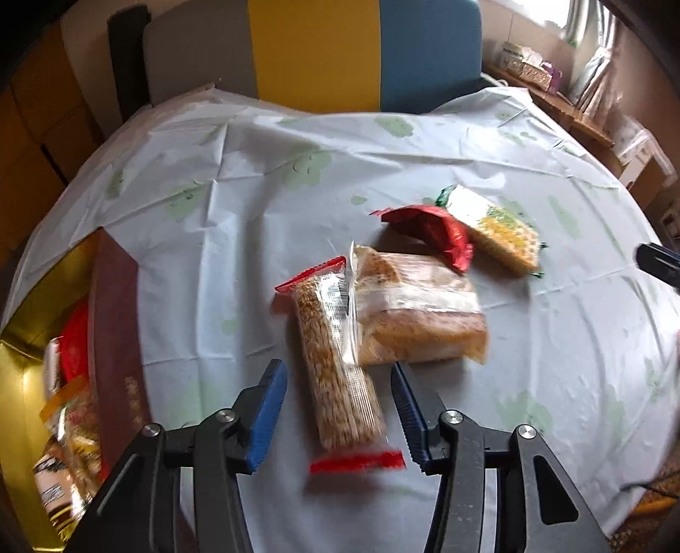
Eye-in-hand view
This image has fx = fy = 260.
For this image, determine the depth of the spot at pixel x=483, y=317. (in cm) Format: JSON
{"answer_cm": 13.0}
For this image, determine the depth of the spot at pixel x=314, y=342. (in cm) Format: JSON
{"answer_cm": 12.4}
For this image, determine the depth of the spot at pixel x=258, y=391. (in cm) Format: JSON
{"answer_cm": 9.1}
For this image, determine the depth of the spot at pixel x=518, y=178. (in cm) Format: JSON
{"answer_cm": 23.7}
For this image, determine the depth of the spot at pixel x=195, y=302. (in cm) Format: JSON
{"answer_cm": 16.0}
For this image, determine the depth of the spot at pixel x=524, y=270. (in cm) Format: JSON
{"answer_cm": 16.2}
